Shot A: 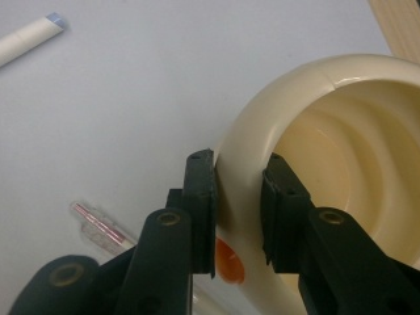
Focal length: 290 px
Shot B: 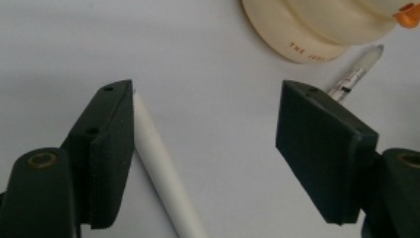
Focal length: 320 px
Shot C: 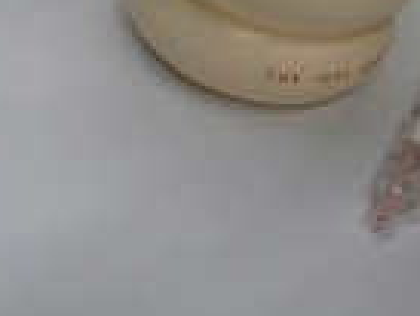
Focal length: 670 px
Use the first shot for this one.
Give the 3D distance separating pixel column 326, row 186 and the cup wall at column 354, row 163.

2.2 cm

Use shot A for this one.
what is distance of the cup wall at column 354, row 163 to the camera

17.5 cm

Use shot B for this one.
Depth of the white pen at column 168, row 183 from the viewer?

15.3 cm

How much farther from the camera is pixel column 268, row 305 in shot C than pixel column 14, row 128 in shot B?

5.7 cm

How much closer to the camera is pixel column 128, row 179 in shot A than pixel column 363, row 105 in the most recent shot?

6.3 cm

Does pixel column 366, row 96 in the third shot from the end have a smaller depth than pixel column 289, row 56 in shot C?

yes

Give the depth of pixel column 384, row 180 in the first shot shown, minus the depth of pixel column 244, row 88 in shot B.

-3.0 cm

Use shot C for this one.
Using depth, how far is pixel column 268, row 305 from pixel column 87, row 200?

5.9 cm

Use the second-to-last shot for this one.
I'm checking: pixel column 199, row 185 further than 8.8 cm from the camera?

yes

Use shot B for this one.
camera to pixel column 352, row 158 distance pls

8.0 cm

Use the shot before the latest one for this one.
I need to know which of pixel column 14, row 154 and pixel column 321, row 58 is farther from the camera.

pixel column 321, row 58

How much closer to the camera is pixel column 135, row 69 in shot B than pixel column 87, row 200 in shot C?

3.0 cm

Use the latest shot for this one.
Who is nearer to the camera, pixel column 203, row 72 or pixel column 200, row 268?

pixel column 200, row 268

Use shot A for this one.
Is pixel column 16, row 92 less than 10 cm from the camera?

no

